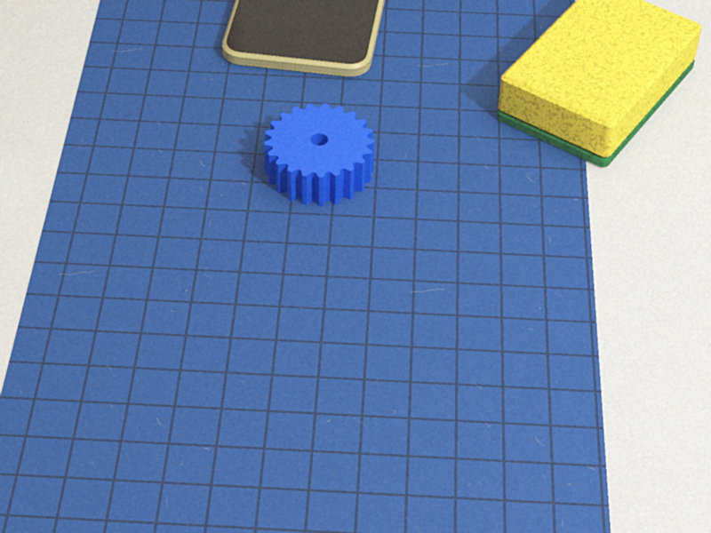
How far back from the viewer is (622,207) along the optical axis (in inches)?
31.15

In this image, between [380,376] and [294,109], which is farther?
[294,109]

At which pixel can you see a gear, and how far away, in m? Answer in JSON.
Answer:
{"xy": [319, 155], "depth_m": 0.784}

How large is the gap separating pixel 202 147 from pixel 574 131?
181 millimetres

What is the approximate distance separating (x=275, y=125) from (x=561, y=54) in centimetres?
14.7

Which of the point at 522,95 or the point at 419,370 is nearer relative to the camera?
the point at 419,370

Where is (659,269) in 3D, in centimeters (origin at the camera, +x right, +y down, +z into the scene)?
(13.9, 0.1, 76.4)

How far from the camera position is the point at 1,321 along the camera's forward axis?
0.734 m

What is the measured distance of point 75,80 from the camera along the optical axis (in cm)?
84.7

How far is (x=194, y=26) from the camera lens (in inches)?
34.57

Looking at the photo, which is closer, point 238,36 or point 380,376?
point 380,376

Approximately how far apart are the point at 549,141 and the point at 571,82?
0.103 feet

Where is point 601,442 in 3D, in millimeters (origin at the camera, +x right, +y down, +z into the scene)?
(102, 73, 694)

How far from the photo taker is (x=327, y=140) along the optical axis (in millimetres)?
794

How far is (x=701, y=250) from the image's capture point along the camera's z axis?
0.772m

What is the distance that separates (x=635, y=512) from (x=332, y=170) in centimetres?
21.7

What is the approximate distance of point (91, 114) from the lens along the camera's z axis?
829 millimetres

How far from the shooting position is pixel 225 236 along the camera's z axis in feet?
2.533
